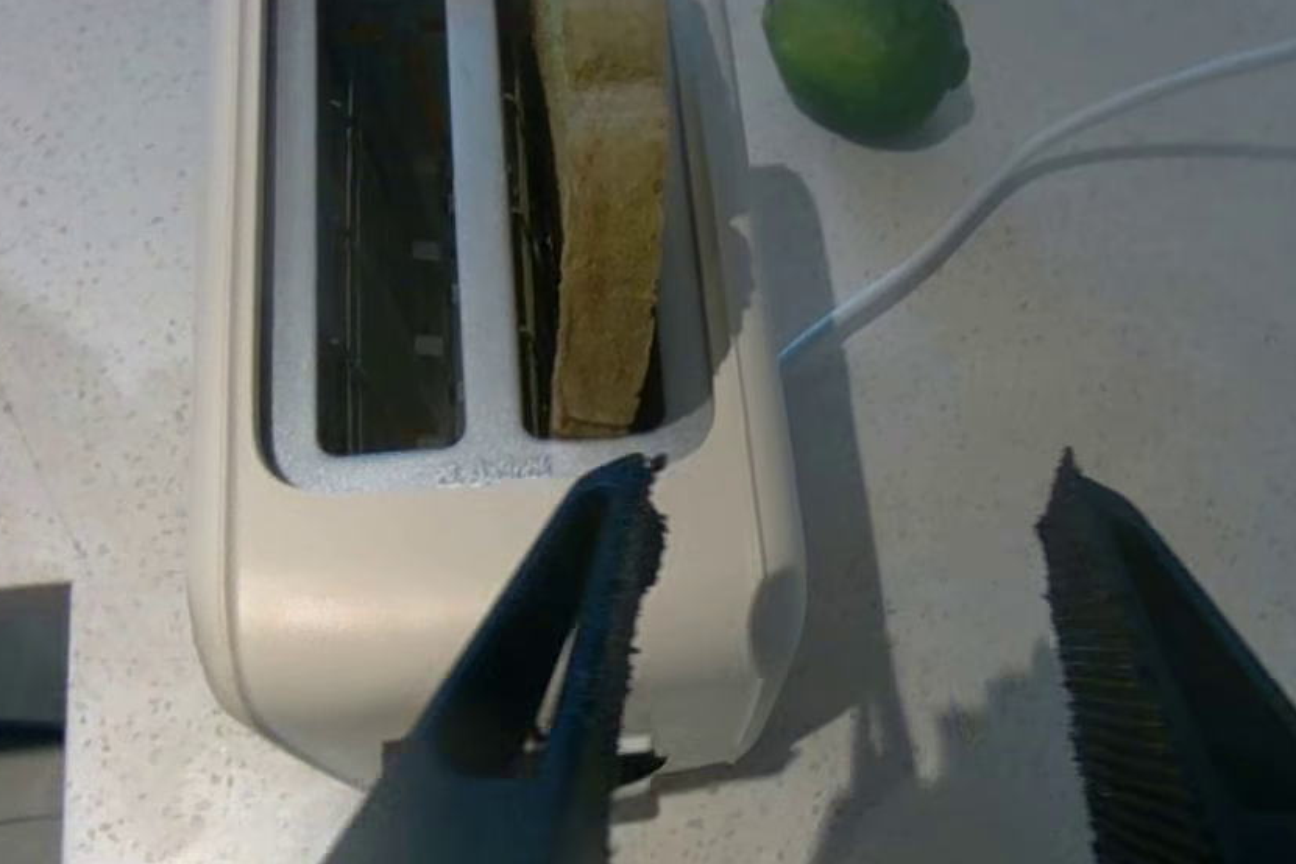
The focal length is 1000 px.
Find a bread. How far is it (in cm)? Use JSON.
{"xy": [605, 216], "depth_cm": 16.5}
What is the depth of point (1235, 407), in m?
0.429
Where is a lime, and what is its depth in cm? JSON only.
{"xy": [867, 41], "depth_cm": 39.5}
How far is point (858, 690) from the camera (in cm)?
37.4
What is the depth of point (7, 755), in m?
1.125
